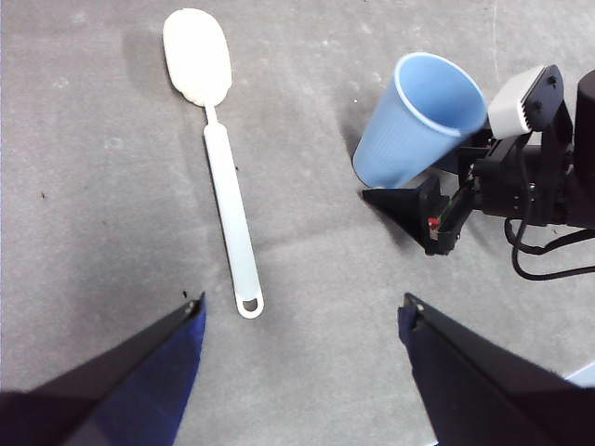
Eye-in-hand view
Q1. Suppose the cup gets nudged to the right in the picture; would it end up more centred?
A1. no

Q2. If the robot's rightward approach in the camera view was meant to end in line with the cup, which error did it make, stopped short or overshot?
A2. stopped short

